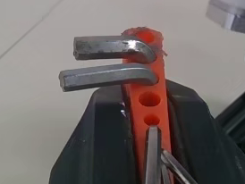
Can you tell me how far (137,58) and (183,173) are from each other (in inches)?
1.11

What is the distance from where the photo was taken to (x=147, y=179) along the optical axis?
0.212ft

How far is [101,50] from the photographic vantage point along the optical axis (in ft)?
0.243

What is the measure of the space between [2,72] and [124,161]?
277mm

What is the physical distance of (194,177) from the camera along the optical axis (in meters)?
0.064

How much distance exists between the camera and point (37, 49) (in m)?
0.352

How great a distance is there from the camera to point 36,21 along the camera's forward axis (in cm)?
40.1

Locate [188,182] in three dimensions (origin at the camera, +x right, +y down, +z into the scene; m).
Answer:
(0.011, 0.015, 0.062)

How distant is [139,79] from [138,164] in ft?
0.060

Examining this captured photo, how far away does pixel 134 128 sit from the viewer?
0.243ft

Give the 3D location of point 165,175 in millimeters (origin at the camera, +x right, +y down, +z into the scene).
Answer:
(8, 15, 66)

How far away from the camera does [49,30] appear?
1.265ft

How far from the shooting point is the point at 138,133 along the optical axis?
0.073 metres

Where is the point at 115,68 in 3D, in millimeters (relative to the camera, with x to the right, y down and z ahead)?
(-1, -5, 76)

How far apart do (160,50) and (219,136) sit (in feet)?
0.080

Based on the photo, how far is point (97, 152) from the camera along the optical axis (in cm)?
6.6

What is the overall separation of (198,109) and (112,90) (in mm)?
21
